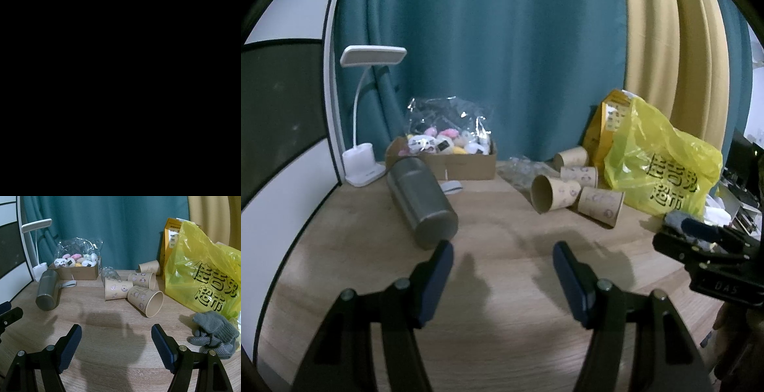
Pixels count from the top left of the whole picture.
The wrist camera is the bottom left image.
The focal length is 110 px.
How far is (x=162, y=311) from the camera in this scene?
0.989 feet

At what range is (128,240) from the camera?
0.464 meters

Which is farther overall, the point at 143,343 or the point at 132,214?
the point at 132,214

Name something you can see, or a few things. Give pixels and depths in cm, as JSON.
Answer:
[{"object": "yellow bag", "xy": [209, 277], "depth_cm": 25.4}, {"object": "steel bottle", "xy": [48, 292], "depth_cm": 28.8}]

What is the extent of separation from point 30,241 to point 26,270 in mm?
190

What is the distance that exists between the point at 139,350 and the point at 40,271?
0.594m

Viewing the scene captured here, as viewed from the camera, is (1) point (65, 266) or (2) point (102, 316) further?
(1) point (65, 266)

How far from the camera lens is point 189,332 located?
231 mm

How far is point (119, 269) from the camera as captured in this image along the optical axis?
0.548 m

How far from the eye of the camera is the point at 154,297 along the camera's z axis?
29.3cm

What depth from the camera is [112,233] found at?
18.39 inches

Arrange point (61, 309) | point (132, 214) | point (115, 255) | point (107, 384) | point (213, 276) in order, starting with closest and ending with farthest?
point (107, 384) < point (213, 276) < point (61, 309) < point (132, 214) < point (115, 255)

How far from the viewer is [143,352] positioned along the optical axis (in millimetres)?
207

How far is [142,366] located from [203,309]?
23.4 cm

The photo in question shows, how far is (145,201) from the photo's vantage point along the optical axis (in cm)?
32.7

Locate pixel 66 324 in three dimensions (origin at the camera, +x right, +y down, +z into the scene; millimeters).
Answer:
(-146, 81, 273)

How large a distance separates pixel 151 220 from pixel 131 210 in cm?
9.2

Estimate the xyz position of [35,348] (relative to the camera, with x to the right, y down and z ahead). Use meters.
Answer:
(-0.211, 0.136, 0.199)
